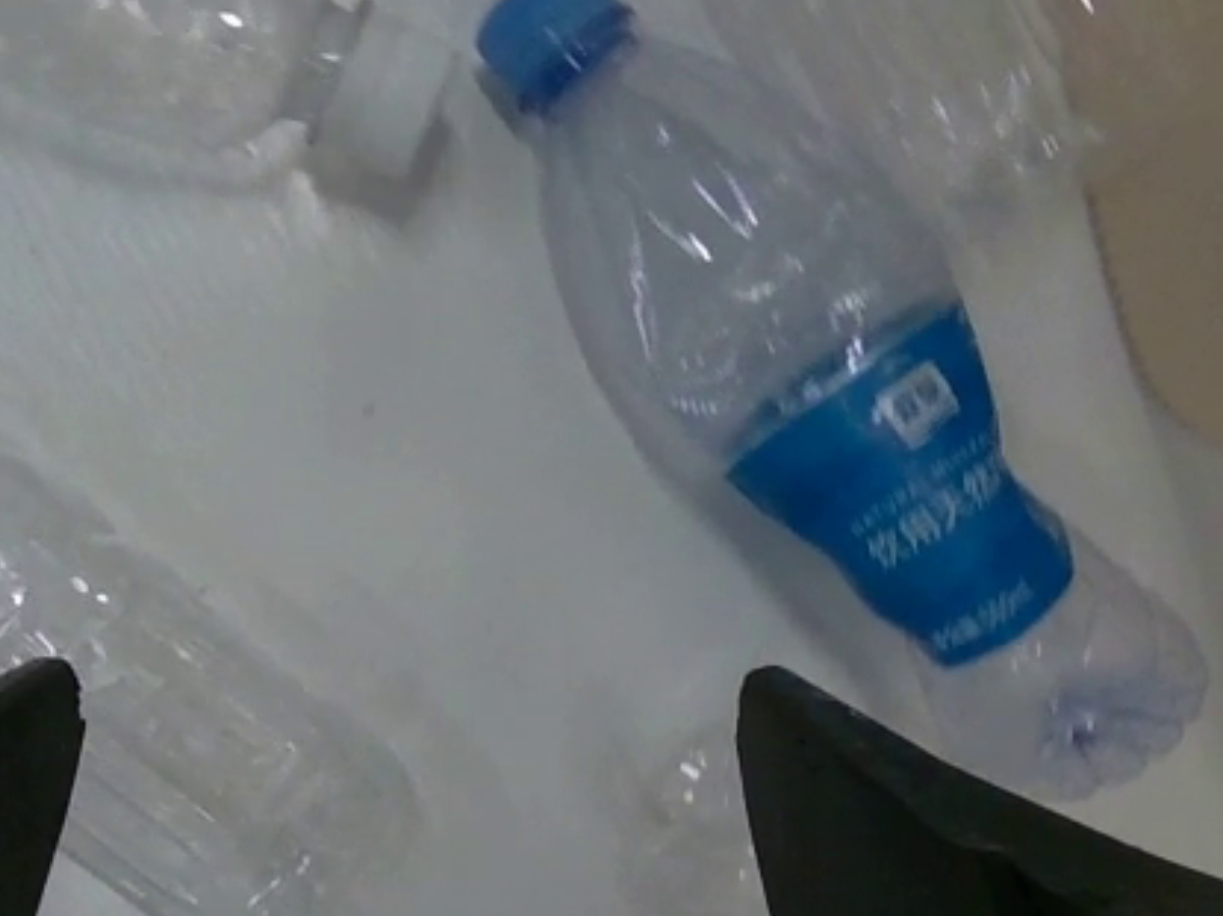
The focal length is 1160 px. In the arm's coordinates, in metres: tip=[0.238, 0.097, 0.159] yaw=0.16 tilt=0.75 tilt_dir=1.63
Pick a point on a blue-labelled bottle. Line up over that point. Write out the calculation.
Blue-labelled bottle: at (764, 307)
Where the gripper would land: (376, 543)
Error right in the image ≈ 0.081 m
Error up in the image ≈ 0.056 m
Image right, in the arm's axes = (cos(yaw), sin(yaw)) = (cos(0.16), sin(0.16)) = (0.987, 0.159)
Image up, in the arm's axes = (-sin(yaw), cos(yaw)) = (-0.159, 0.987)
Move = error right · image right + error up · image up = 0.081 · (0.987, 0.159) + 0.056 · (-0.159, 0.987) = (0.071, 0.068) m
Goal = tip + move = (0.238, 0.097) + (0.071, 0.068) = (0.309, 0.165) m
Distance to move = √(0.071² + 0.068²) = 0.098 m
Already lined up (within 0.02 m)? 0.098 ≥ 0.02, so no
